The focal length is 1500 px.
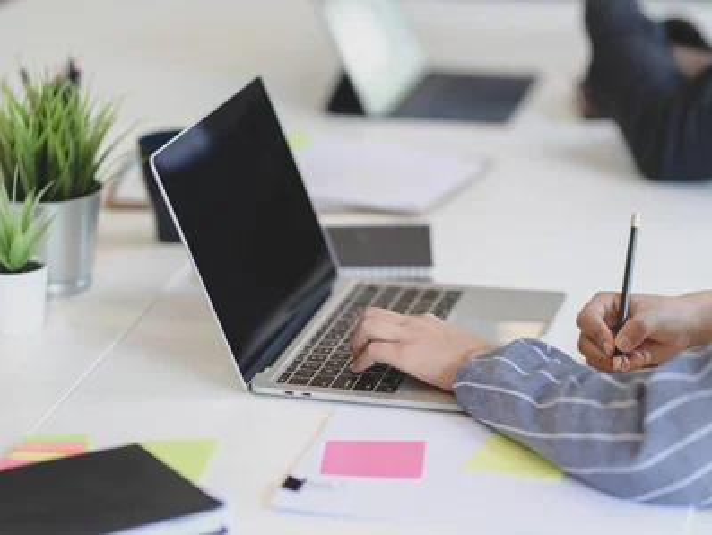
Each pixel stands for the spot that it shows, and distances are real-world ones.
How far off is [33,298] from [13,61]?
1010 mm

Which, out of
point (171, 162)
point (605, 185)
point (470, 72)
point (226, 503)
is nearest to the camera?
point (226, 503)

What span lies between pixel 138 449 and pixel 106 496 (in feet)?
0.27

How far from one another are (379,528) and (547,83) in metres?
1.39

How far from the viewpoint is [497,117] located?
215 cm

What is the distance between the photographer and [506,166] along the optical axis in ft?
6.42

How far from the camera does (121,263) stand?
1.62 m

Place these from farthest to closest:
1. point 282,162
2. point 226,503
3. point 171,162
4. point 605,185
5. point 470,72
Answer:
point 470,72 > point 605,185 > point 282,162 > point 171,162 > point 226,503

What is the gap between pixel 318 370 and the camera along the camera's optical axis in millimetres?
1314

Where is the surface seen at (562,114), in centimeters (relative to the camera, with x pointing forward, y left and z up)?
(218, -30, 22)

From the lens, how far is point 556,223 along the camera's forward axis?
1.74 meters

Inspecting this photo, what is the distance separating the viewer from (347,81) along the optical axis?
217cm

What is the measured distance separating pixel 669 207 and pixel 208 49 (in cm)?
95

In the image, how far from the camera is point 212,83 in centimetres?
227

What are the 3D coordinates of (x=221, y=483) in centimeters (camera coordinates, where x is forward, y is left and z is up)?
(113, 10, -16)

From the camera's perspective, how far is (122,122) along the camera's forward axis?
208cm

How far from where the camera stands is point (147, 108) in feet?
7.00

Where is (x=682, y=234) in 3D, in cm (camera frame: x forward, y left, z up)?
(170, -37, 4)

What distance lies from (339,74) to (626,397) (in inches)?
46.1

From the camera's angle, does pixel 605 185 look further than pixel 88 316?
Yes

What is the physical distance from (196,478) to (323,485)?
0.10 metres

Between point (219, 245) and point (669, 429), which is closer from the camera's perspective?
point (669, 429)

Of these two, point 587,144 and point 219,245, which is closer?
point 219,245
